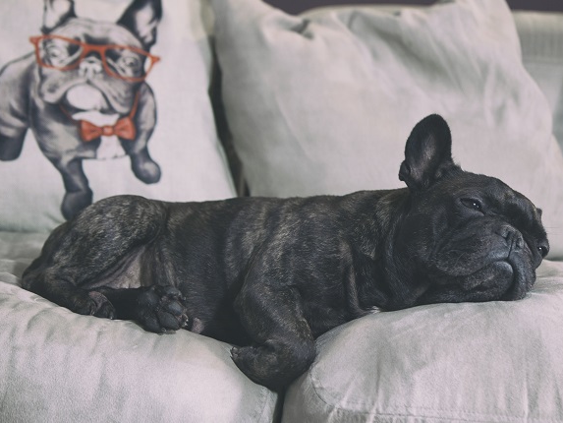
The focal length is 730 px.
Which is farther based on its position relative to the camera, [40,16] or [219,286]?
[40,16]

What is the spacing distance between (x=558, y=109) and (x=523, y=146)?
413 mm

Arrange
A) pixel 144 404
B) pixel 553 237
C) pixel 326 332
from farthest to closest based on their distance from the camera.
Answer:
1. pixel 553 237
2. pixel 326 332
3. pixel 144 404

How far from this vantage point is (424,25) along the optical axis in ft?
7.94

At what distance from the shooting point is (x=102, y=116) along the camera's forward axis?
7.69 feet

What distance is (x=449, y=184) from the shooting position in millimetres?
1682

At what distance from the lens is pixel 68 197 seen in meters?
2.28

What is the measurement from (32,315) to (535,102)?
1.71 m

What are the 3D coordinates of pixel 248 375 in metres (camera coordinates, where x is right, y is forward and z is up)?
(-0.07, 1.46, -0.33)

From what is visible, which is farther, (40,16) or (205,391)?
(40,16)

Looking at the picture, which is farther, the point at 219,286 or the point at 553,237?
the point at 553,237

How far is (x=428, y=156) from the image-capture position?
174 cm

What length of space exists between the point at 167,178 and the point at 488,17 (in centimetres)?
123

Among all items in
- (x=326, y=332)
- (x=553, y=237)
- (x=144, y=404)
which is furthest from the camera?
(x=553, y=237)

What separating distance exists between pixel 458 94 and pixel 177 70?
0.94m

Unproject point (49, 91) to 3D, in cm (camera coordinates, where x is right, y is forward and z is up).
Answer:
(-74, 232, 38)

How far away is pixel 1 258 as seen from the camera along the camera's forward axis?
6.77 feet

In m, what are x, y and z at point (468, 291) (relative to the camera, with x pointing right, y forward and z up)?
(0.40, 1.57, -0.17)

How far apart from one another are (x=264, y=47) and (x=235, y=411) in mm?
1375

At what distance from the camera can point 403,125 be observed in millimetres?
2312

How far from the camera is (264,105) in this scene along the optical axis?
2367mm

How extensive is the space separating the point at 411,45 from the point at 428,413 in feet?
4.83

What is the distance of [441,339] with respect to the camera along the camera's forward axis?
1.37 m
